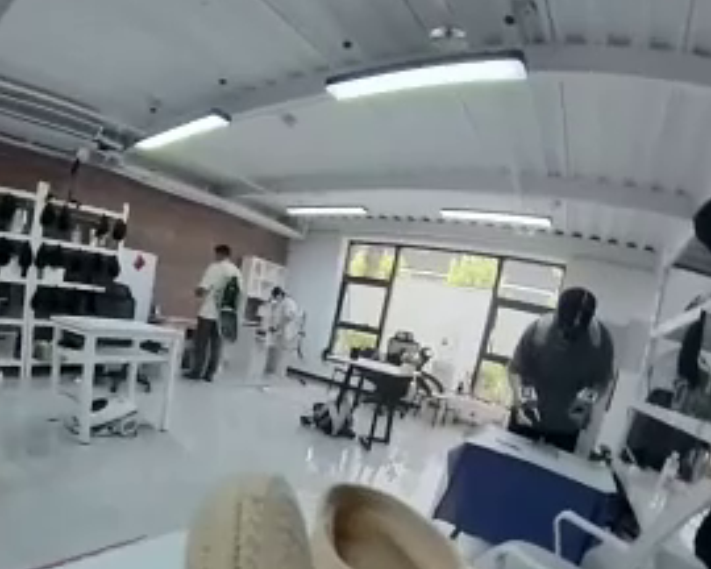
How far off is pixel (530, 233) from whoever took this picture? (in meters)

approx. 5.116m

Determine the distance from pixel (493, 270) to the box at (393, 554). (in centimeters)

approx. 526.0cm

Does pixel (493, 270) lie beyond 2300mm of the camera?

yep

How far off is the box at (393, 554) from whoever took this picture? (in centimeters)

approx. 37.2cm

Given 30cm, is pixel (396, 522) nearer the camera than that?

nope

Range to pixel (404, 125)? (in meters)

approx. 3.664m

